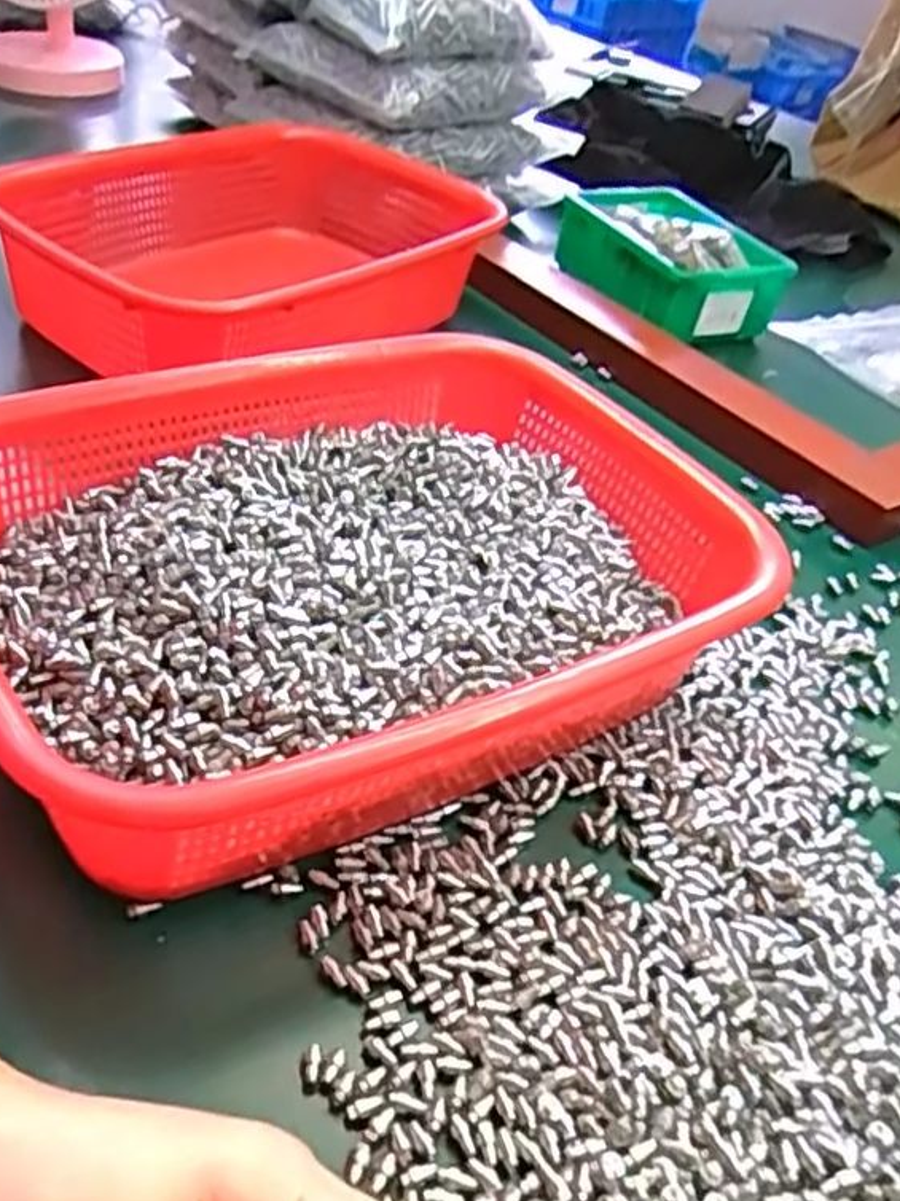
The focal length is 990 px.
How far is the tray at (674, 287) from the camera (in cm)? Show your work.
Edge pixels: (565, 199), (771, 319)
Physical size ≈ 16.5 cm
Size in pixels = √((771 − 565)² + (319 − 199)²) = 238 px
Distance from the camera = focal length × physical size / size in pixels = 990 × 16.5 / 238 = 68.6 cm
